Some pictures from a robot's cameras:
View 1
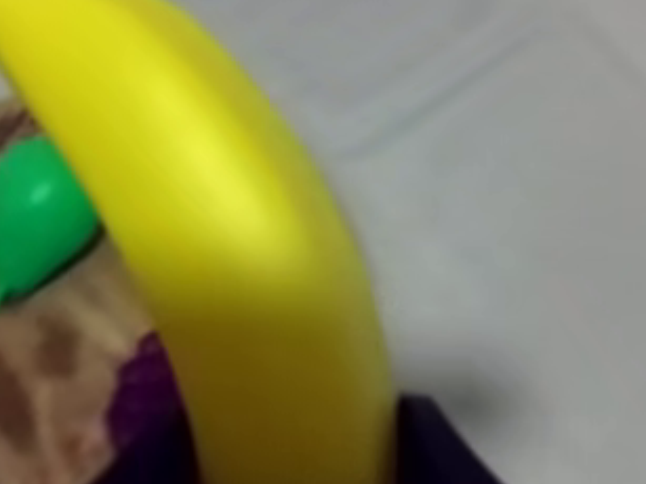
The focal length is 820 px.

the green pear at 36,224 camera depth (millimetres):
382
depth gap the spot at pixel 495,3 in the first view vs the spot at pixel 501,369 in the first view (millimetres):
78
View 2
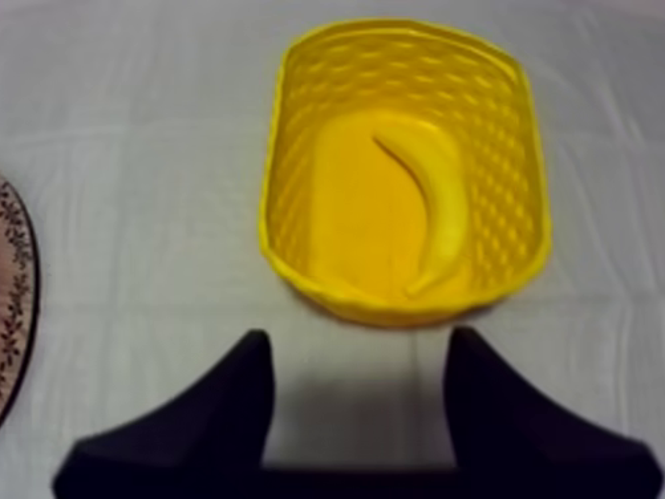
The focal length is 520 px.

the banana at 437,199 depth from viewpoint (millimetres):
405
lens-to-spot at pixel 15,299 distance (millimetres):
365
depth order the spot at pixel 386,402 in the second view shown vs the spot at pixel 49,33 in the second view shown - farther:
spot at pixel 49,33 in the second view shown
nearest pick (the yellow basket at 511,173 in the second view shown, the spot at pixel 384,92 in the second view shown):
yellow basket at 511,173 in the second view shown
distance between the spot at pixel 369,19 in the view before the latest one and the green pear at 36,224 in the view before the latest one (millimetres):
234
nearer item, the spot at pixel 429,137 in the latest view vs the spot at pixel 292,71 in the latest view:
spot at pixel 292,71 in the latest view
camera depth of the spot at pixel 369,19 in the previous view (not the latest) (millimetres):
486
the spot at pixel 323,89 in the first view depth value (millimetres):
467
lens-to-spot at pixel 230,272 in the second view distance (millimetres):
387
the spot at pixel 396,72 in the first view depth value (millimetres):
474
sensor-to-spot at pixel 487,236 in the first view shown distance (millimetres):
442
